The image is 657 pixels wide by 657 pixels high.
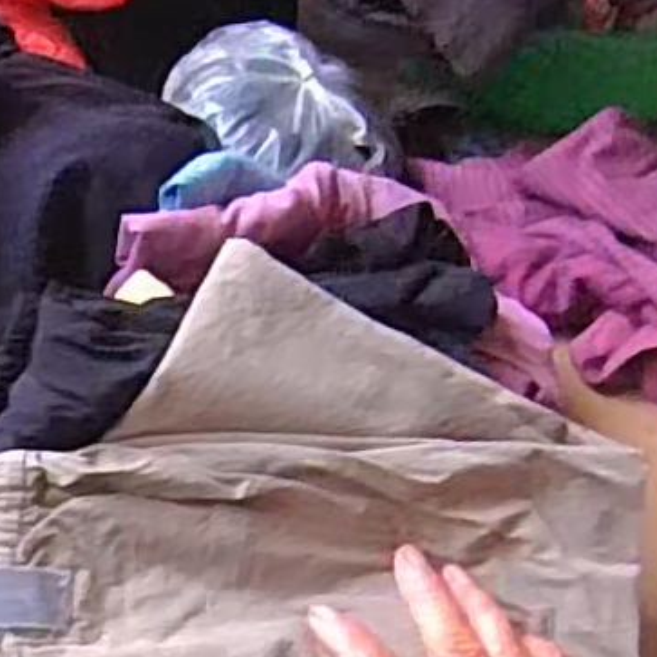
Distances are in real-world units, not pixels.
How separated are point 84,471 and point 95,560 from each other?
3.3 cm

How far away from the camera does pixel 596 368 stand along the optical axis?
674 millimetres

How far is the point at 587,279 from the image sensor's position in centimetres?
69.0

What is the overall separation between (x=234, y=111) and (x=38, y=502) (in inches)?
12.86

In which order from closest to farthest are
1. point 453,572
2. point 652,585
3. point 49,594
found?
point 49,594 < point 453,572 < point 652,585

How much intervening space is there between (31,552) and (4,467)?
1.32 inches

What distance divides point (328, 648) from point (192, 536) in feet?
0.216

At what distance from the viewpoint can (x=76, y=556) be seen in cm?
40.7

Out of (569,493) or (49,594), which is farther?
(569,493)

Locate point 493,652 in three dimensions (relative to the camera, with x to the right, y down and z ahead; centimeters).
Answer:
(6.2, 12.4, 44.1)

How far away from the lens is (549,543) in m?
0.473

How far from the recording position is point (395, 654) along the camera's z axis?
1.427 ft

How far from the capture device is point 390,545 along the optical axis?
46.2 cm

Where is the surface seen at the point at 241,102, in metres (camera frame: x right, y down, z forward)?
(-0.052, -0.136, 0.663)

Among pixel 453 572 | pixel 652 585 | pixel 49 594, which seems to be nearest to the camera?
pixel 49 594

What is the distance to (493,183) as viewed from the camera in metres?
0.751

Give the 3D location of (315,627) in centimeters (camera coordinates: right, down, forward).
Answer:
(-0.6, 11.5, 43.4)

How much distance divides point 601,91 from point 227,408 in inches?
21.15

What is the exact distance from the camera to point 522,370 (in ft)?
1.882

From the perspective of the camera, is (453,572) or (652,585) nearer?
(453,572)

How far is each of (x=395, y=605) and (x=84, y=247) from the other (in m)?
0.213

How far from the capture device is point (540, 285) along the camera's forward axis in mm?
699
